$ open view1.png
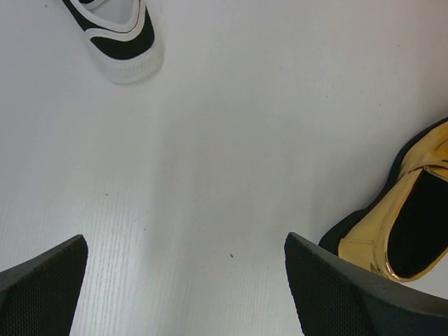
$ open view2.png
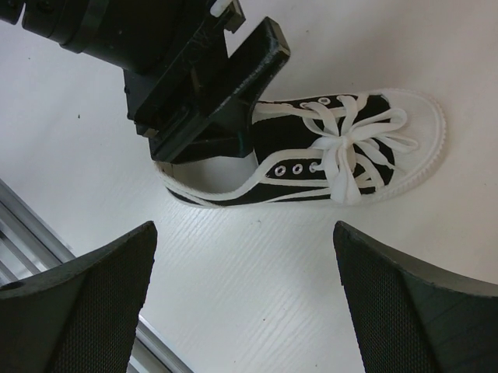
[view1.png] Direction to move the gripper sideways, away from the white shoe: right.
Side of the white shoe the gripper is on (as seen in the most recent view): left
